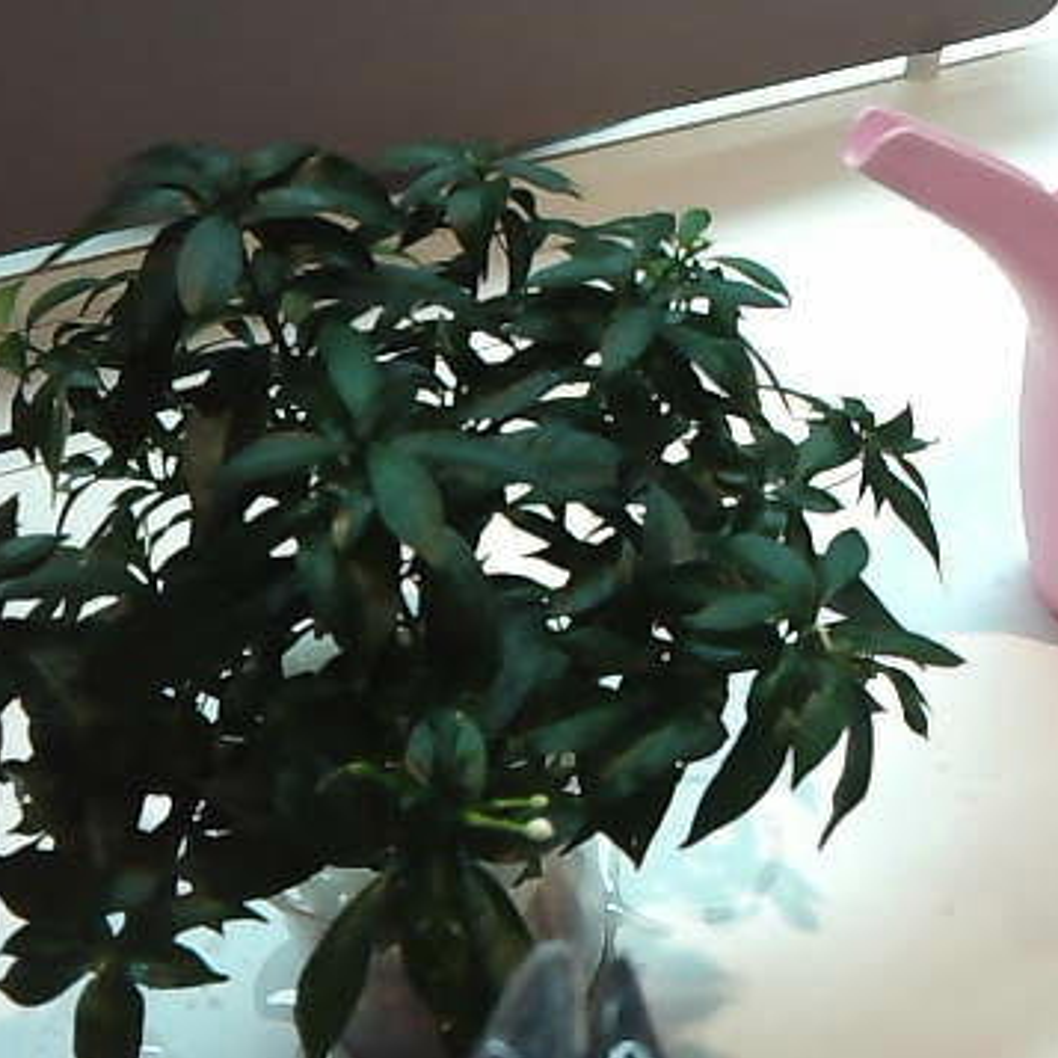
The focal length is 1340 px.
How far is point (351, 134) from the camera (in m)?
0.756
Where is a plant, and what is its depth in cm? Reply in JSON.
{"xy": [428, 552], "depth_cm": 20.7}
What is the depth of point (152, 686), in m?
0.249
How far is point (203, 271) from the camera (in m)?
0.229
